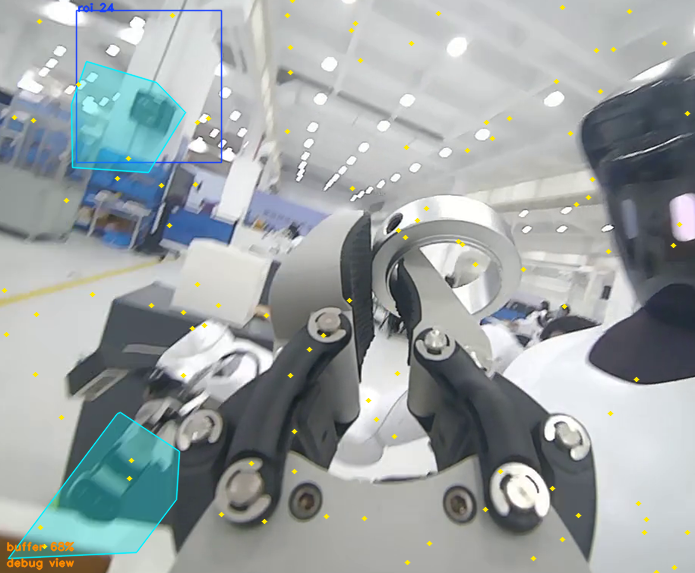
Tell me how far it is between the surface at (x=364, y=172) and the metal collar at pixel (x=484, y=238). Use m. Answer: 8.30
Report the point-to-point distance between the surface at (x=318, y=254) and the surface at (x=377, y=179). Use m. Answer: 8.32
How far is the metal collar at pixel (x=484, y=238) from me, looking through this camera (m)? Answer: 0.11
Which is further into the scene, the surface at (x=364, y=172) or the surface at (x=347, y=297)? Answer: surface at (x=364, y=172)
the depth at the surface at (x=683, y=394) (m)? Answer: 0.24
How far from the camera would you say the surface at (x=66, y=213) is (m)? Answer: 5.55
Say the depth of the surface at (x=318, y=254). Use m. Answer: 0.11
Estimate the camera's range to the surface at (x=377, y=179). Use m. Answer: 8.04
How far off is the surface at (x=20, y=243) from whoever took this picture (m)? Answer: 4.84
